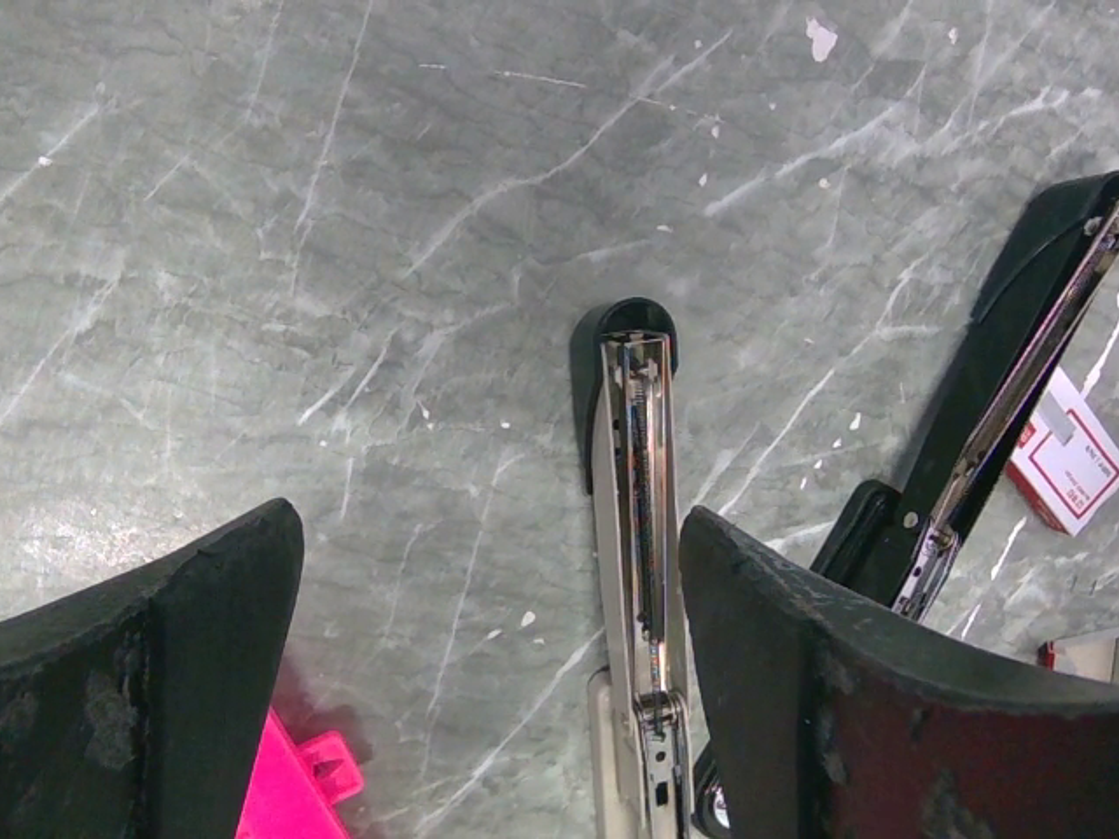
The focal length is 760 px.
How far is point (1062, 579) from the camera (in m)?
0.332
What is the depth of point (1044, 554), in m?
0.327
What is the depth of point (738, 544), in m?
0.117
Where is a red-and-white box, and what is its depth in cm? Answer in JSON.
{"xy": [1069, 471], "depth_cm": 30.5}
